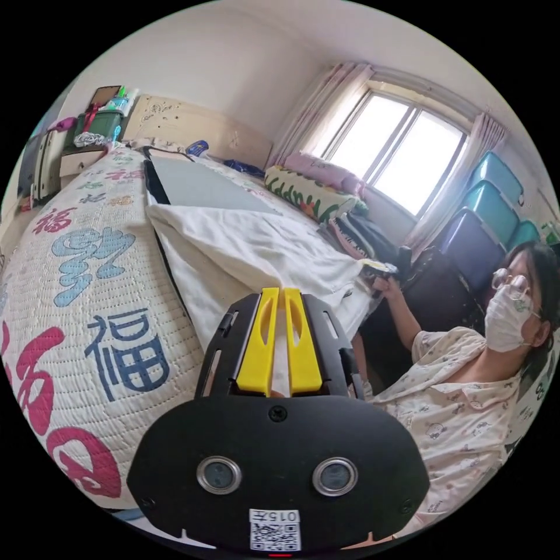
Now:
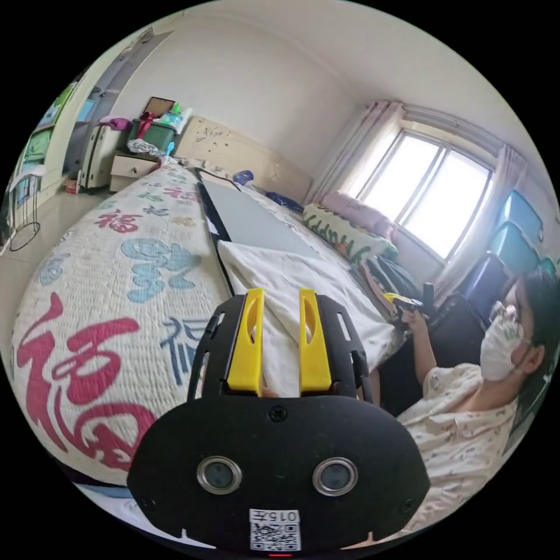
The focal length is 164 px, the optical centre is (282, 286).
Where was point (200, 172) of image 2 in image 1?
[150, 150]
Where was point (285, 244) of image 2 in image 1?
[241, 207]
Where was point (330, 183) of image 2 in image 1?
[292, 145]
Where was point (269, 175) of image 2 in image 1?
[226, 142]
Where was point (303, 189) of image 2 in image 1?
[264, 154]
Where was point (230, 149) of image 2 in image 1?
[181, 121]
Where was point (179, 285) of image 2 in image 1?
[108, 274]
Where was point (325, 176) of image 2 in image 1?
[286, 138]
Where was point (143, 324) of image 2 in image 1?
[67, 332]
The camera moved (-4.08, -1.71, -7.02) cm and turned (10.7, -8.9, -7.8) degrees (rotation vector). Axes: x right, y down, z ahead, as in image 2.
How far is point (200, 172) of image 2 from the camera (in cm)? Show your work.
In image 1: (150, 150)
Lens distortion: too large to triangulate
Depth by eye ~ 138.5 cm
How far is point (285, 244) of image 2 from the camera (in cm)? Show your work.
In image 1: (241, 207)
Lens distortion: too large to triangulate
Depth by eye ~ 71.5 cm
